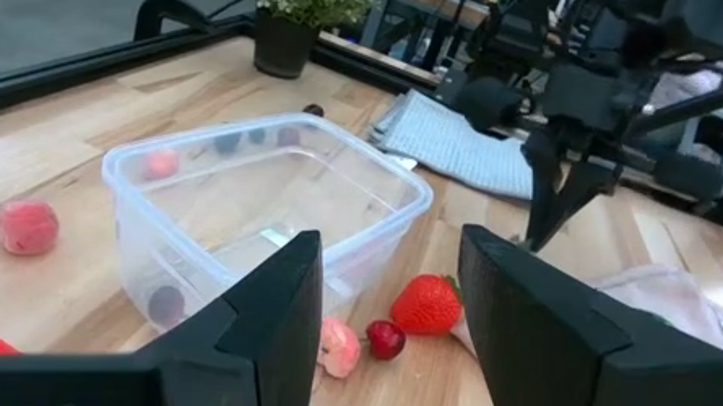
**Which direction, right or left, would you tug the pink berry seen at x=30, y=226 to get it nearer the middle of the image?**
right

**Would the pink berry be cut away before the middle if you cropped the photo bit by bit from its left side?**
yes

